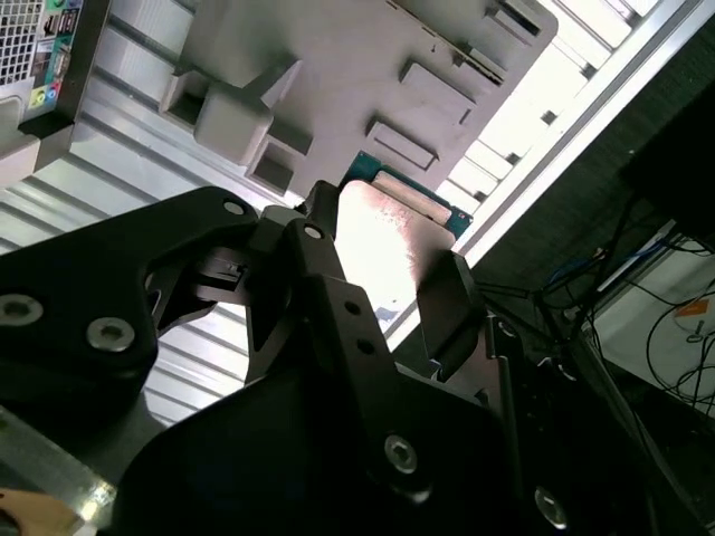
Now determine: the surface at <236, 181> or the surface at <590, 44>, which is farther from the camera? the surface at <236, 181>
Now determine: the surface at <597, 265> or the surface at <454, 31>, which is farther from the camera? the surface at <597, 265>
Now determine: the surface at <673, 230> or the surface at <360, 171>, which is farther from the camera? the surface at <673, 230>
